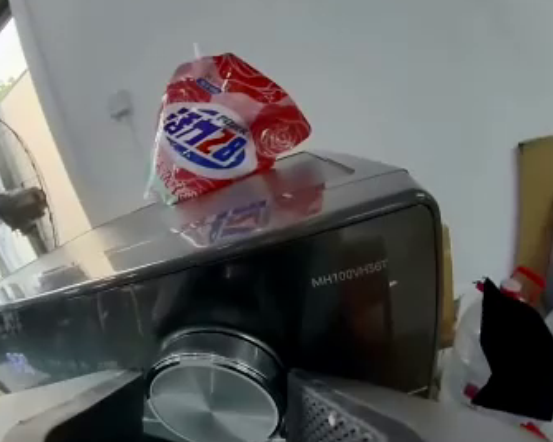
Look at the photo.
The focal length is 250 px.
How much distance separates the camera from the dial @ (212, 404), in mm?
around 82 mm
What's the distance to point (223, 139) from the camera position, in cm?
around 32 cm
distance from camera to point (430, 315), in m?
around 0.10 m
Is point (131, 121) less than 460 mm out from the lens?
no
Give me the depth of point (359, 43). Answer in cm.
around 72 cm
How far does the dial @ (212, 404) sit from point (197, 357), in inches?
around 1 in
